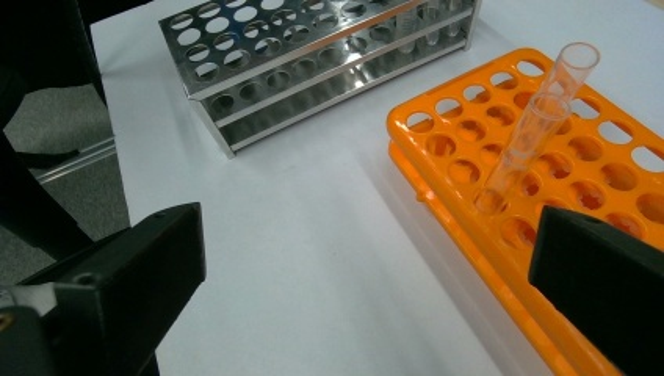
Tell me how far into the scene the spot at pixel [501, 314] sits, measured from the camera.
20.1cm
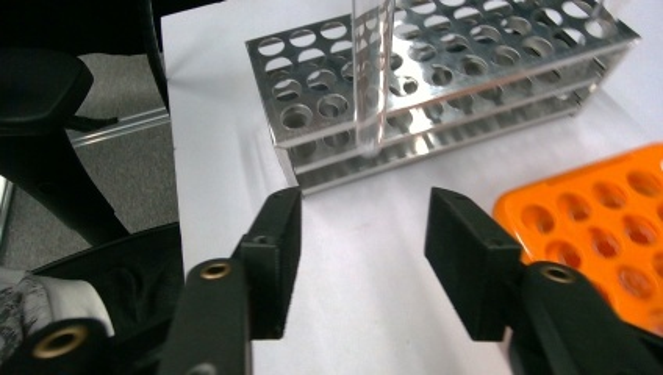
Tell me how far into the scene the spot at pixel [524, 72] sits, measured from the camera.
21.2cm
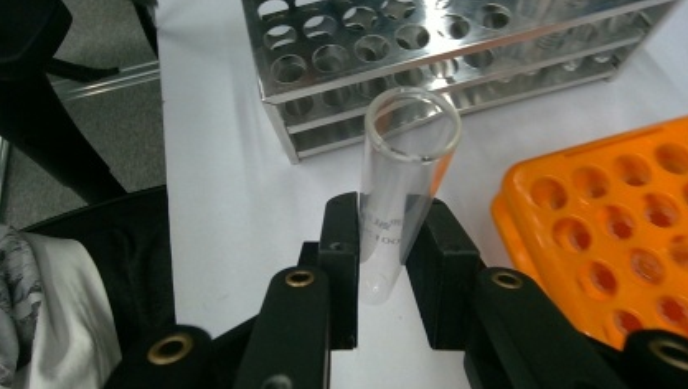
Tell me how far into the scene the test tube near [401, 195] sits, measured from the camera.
6.6cm
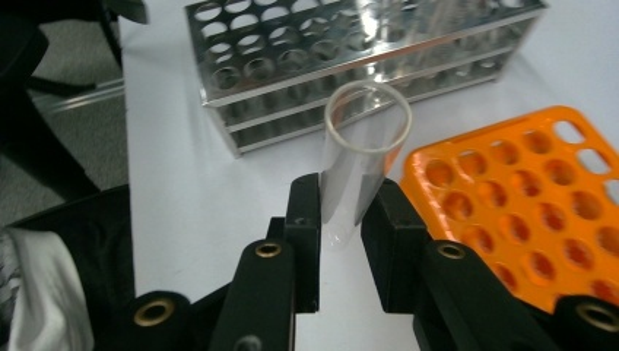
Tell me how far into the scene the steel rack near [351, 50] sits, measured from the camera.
21.3cm
